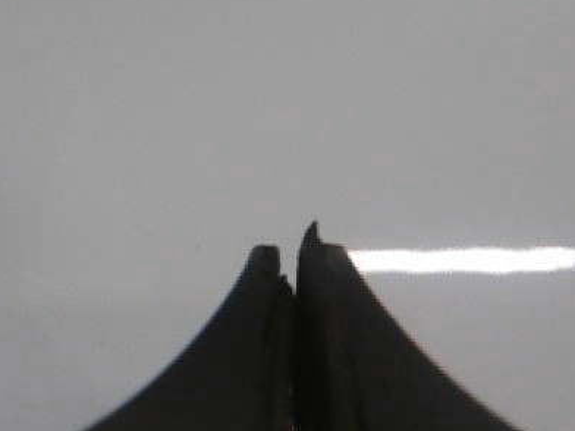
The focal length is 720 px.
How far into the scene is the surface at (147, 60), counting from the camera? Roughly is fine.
18in
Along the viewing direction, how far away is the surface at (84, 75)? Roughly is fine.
18in
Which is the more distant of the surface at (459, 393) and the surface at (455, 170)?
the surface at (455, 170)
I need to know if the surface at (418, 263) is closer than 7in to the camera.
no
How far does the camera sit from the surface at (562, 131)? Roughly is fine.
18in
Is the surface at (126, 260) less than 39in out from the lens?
yes
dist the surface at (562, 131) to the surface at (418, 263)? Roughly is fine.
5in
